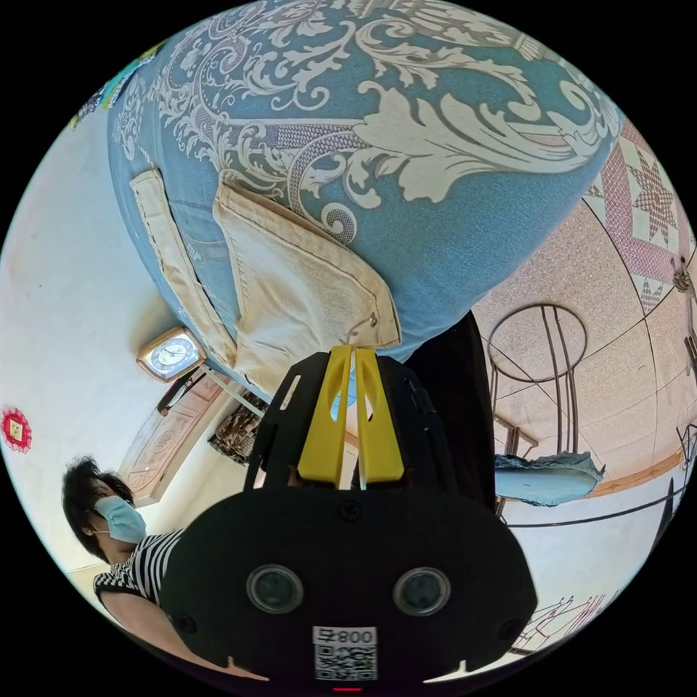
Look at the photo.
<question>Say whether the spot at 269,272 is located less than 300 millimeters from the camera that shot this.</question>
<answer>yes</answer>
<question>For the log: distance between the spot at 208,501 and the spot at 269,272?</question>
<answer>roughly 3625 millimeters</answer>
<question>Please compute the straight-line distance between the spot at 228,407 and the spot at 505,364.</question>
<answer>roughly 2642 millimeters</answer>
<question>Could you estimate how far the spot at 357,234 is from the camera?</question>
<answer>roughly 144 millimeters</answer>
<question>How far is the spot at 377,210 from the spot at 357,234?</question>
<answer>roughly 28 millimeters</answer>
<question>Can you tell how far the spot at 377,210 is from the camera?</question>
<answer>roughly 121 millimeters</answer>
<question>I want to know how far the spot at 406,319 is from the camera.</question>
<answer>roughly 188 millimeters</answer>
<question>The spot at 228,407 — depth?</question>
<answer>roughly 2128 millimeters</answer>
